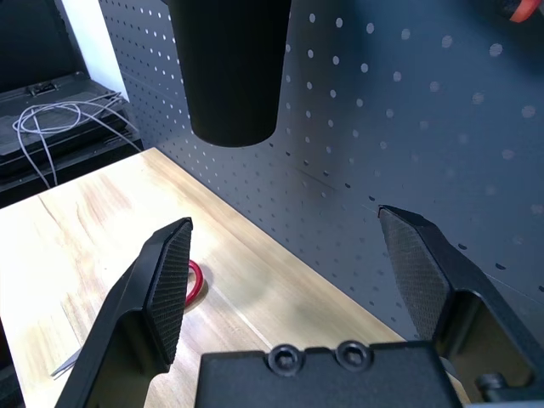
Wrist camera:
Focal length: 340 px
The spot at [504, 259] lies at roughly 7.9 inches from the camera.
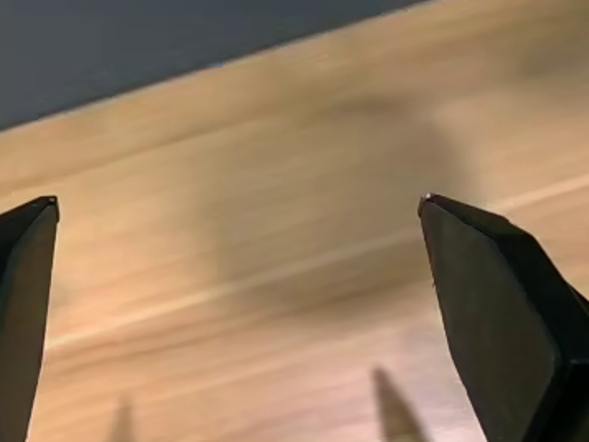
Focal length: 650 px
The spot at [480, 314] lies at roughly 4.2 inches from the camera.
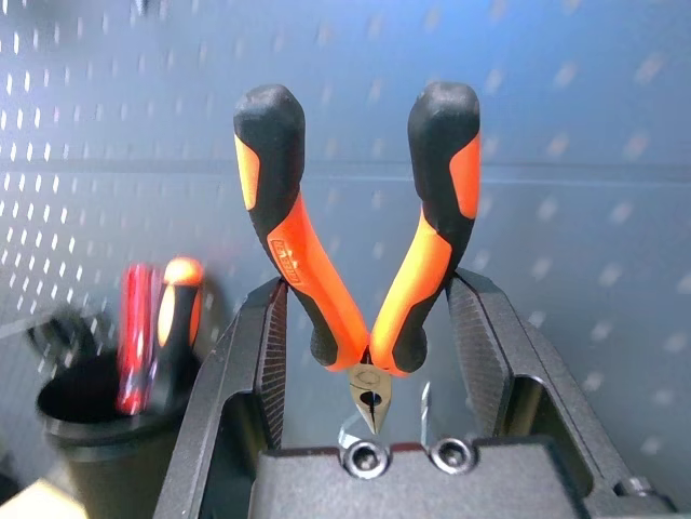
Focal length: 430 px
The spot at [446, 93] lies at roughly 3.5 inches from the camera.
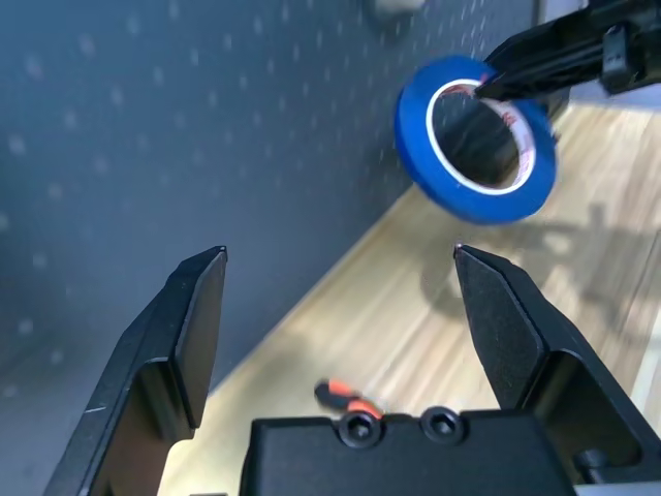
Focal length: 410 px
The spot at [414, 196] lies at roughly 18.8 inches from the camera.
